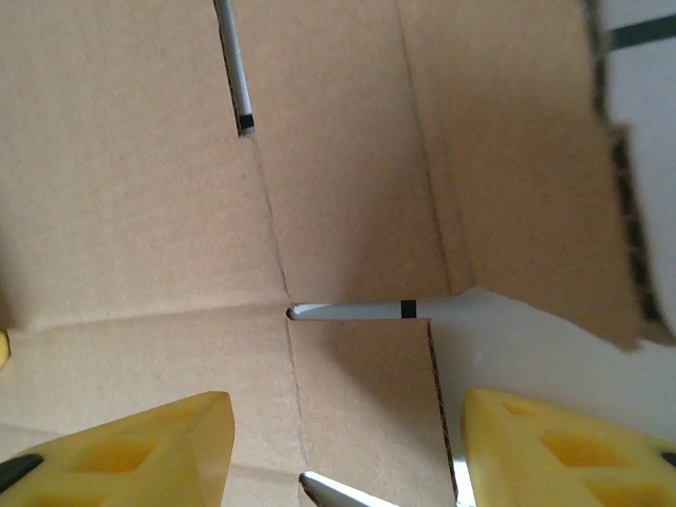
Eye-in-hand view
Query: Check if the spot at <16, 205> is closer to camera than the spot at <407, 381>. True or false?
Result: false
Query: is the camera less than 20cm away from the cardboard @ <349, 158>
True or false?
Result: true
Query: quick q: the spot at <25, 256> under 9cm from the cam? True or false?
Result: false
